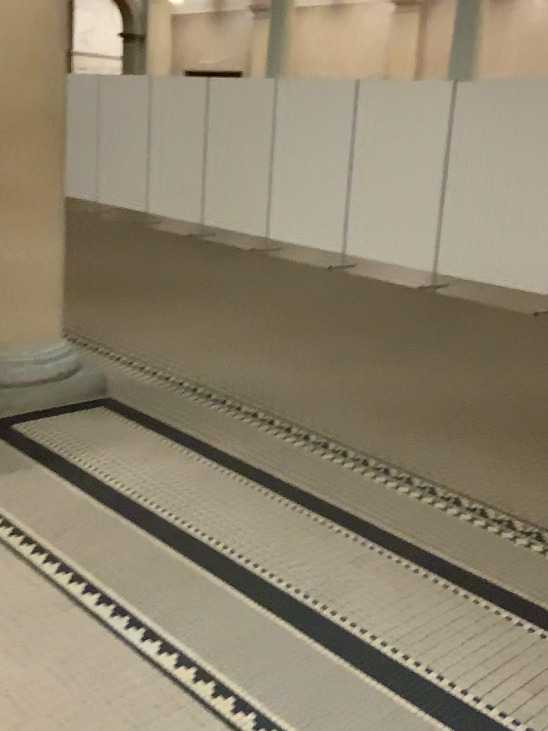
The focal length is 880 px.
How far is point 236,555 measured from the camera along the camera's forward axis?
3.02 meters

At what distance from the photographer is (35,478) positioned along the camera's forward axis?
3.54 meters

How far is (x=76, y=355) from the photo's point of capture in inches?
187

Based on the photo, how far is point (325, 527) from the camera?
10.8 ft

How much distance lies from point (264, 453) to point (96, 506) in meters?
0.92

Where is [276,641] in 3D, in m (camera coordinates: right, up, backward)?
(0.01, -0.79, -2.56)

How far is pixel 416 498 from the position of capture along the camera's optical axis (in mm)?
3611

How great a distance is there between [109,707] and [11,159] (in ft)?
8.83

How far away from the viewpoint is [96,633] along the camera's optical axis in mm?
2546

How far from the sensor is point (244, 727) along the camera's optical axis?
2.20 m

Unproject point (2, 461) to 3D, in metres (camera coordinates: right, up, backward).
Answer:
(-1.12, -0.39, -3.67)

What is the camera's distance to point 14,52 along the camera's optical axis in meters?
3.93

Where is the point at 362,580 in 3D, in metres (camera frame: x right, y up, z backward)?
(0.29, -0.71, -2.93)

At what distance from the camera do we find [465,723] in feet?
7.40

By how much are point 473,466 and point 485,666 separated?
1567mm
